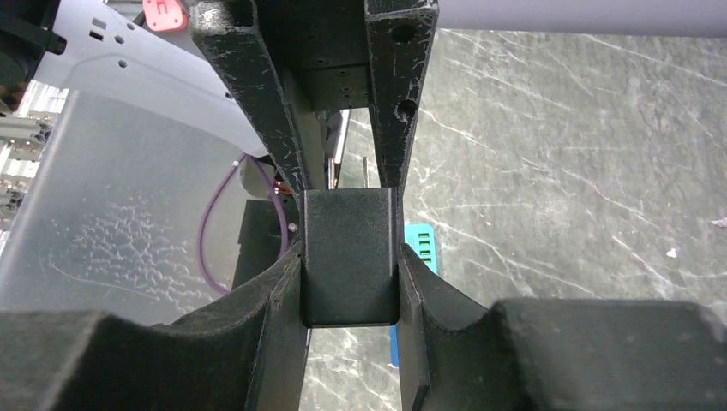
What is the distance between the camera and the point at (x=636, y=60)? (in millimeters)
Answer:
~535mm
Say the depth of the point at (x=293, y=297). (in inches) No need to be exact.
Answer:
~4in
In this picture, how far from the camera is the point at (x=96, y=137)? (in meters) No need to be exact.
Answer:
~0.61m
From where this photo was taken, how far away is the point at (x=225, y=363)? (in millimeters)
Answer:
~57mm
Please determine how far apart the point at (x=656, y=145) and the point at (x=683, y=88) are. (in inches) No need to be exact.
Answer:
~4in
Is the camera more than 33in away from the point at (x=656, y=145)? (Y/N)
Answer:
N
